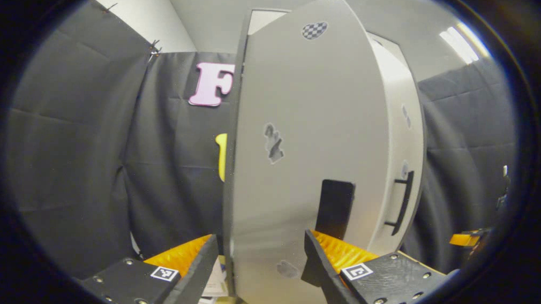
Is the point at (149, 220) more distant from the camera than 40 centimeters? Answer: yes
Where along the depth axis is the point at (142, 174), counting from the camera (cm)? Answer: 69 centimeters
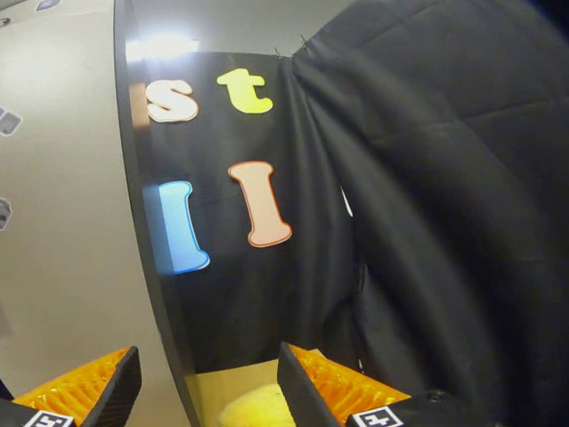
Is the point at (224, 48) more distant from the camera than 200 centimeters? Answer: no
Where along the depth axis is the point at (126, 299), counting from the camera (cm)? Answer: 27 centimeters
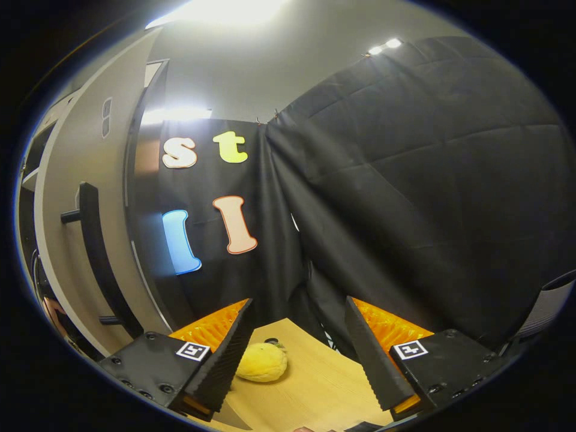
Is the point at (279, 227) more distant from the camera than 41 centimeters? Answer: yes
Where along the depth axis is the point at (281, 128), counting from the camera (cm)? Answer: 107 centimeters
